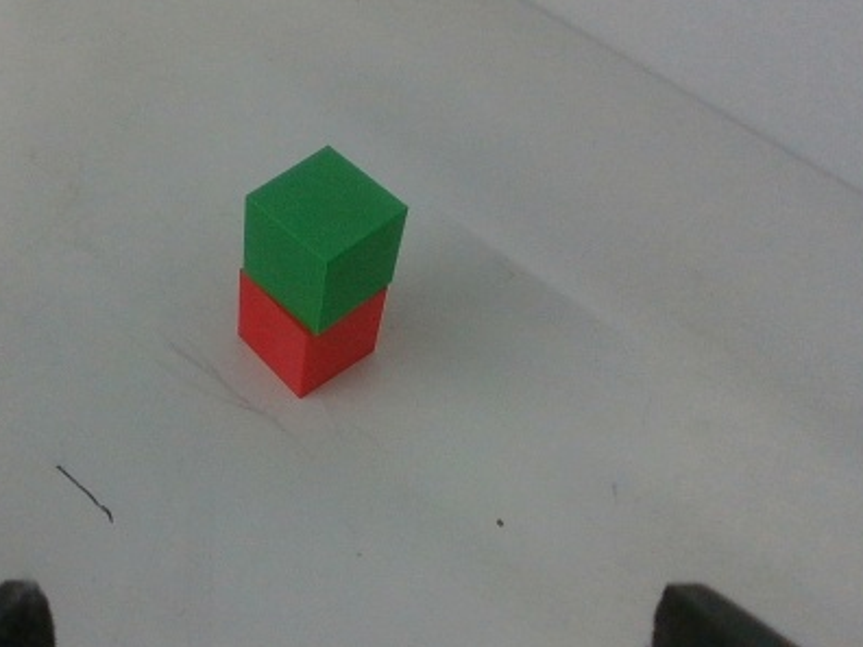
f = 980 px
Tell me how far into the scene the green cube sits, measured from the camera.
40.9 cm
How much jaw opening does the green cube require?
7.1 cm
